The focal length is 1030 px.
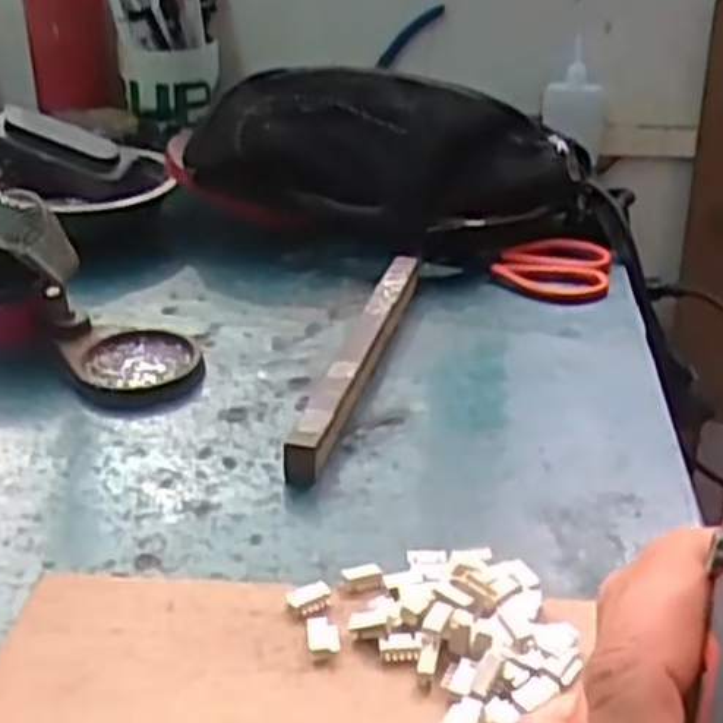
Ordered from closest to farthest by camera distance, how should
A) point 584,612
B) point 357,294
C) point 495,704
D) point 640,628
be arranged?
point 640,628 < point 495,704 < point 584,612 < point 357,294

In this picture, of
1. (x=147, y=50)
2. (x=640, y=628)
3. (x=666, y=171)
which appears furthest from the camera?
(x=666, y=171)

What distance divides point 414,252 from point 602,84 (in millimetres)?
231

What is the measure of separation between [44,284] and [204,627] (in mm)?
241

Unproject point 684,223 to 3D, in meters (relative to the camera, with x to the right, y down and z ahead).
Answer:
(0.267, -0.114, 0.840)

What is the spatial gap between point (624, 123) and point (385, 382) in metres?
0.361

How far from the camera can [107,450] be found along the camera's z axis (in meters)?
0.494

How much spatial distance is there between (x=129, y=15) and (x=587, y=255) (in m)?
0.364

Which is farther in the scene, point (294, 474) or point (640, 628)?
point (294, 474)

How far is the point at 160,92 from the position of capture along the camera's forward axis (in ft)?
2.461

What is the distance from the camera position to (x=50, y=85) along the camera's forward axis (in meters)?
0.858

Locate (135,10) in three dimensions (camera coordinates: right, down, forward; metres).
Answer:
(-0.159, -0.246, 0.719)

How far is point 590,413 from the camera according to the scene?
0.518 metres

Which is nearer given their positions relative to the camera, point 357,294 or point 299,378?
point 299,378

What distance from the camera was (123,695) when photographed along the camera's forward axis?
359 mm

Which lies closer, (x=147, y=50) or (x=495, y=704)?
(x=495, y=704)

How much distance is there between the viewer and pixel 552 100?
0.745 metres

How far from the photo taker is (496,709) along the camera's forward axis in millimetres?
349

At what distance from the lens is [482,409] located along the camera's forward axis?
521mm

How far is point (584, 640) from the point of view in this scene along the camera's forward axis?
0.375 metres

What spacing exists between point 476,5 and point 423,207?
187 millimetres

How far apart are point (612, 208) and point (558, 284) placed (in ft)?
0.275

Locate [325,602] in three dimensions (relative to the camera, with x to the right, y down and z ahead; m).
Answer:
(-0.014, 0.092, 0.397)
